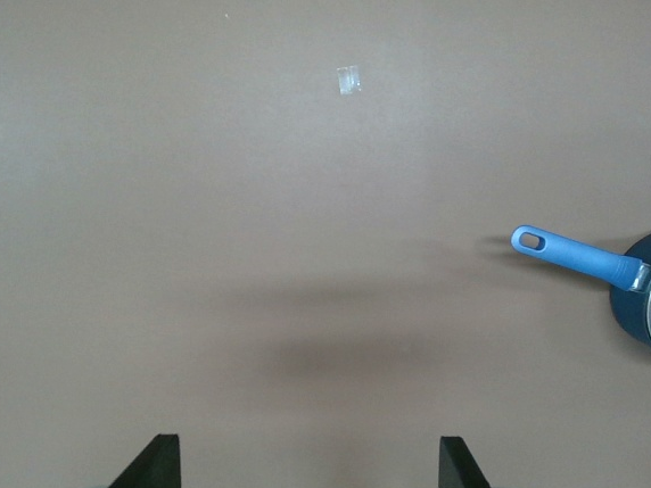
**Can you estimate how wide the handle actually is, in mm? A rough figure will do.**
30

